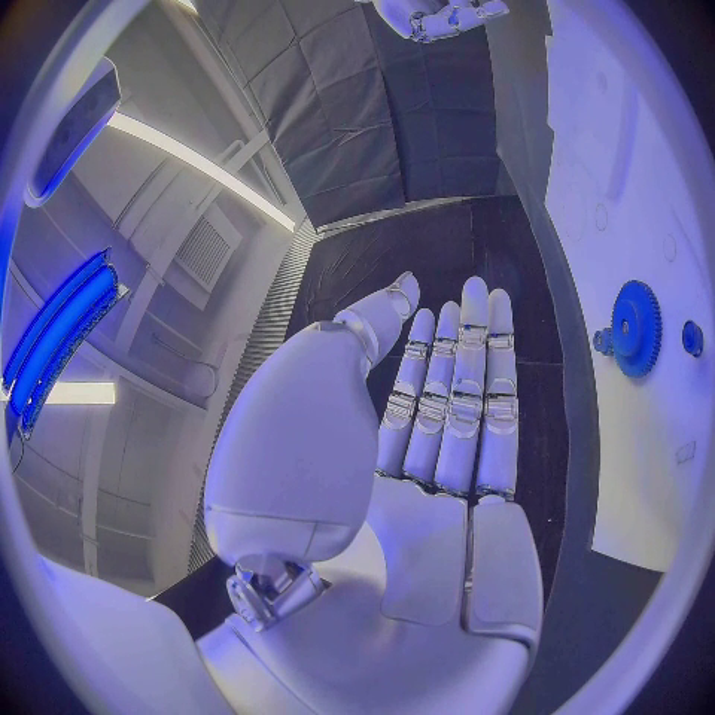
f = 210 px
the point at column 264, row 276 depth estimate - 71.7 inches
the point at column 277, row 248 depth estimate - 75.7 inches
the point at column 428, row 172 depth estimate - 38.0 inches
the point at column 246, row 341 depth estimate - 65.5 inches
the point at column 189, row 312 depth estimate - 54.4 inches
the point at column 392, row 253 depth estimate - 43.2 inches
